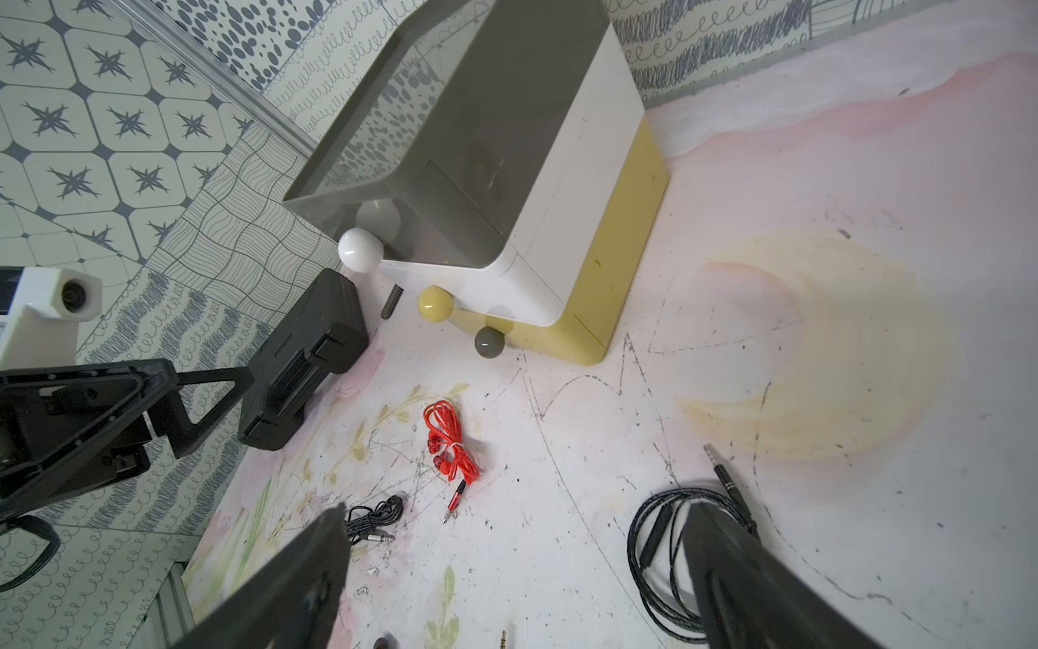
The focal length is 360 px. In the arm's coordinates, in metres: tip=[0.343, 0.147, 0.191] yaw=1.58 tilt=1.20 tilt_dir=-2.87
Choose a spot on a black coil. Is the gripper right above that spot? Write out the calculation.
Black coil: pixel (663, 561)
Going straight down, the gripper lands at: (684, 576)
Gap right in the image ≈ -0.011 m
Gap up in the image ≈ 0.007 m
Image right, in the arm's axes = (cos(yaw), sin(yaw)) = (cos(1.58), sin(1.58)) = (-0.009, 1.000)
Image up, in the arm's axes = (-sin(yaw), cos(yaw)) = (-1.000, -0.009)
Move = gap right × image right + gap up × image up = -0.011 × (-0.009, 1.000) + 0.007 × (-1.000, -0.009) = (-0.007, -0.011) m
Goal = tip + move = (0.343, 0.147) + (-0.007, -0.011) = (0.336, 0.136) m
Length of the move = √((-0.007)² + (-0.011)²) = 0.013 m
Lined up (within 0.02 m)? 0.013 < 0.02, so yes
